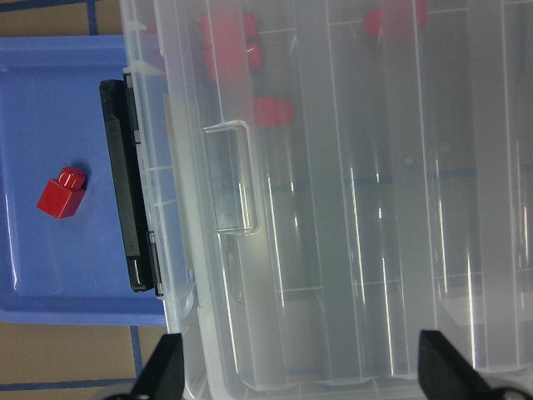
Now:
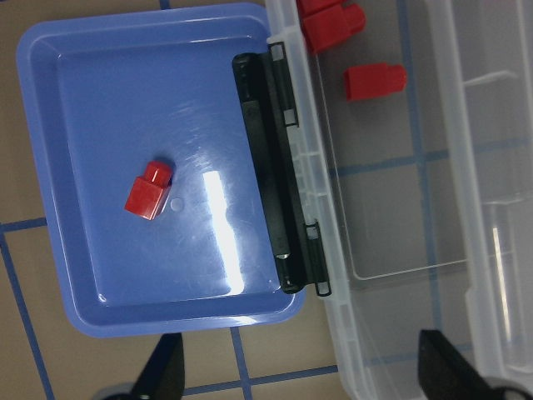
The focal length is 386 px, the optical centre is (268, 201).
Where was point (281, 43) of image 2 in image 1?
[130, 74]
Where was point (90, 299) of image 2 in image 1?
[3, 286]
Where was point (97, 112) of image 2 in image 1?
[26, 118]
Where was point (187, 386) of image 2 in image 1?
[87, 378]
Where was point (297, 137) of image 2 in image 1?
[143, 154]
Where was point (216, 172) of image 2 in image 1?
hidden
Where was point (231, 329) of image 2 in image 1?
[130, 328]
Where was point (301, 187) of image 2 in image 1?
[146, 197]
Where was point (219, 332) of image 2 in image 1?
[118, 329]
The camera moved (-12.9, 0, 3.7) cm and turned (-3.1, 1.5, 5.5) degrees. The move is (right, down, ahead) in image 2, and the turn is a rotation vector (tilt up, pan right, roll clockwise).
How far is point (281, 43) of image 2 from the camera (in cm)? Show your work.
Same point in image 1: (130, 74)
Lens distortion: small
Without the rotation = (130, 74) rotated by (3.1, -1.5, -5.5) degrees = (103, 64)
Disparity in x = 103 − 281 = -178 px
Pixels from centre = 103 − 268 = -165 px
Depth = (focal length × move right − pixels from centre × move ahead) ÷ disparity = (386 × (-12.9) − (-165) × 3.7) ÷ (-178) = (-4979.4 − (-610.5)) ÷ (-178) = -4368.9 ÷ (-178) = 24.5 cm
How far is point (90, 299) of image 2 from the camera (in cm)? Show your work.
Same point in image 1: (3, 286)
Lens distortion: small
Without the rotation = (3, 286) rotated by (3.1, -1.5, -5.5) degrees = (0, 291)
Disparity in x = 0 − 90 = -90 px
Pixels from centre = 0 − 268 = -268 px
Depth = (focal length × move right − pixels from centre × move ahead) ÷ disparity = (386 × (-12.9) − (-268) × 3.7) ÷ (-90) = (-4979.4 − (-991.6)) ÷ (-90) = -3987.8 ÷ (-90) = 44.3 cm
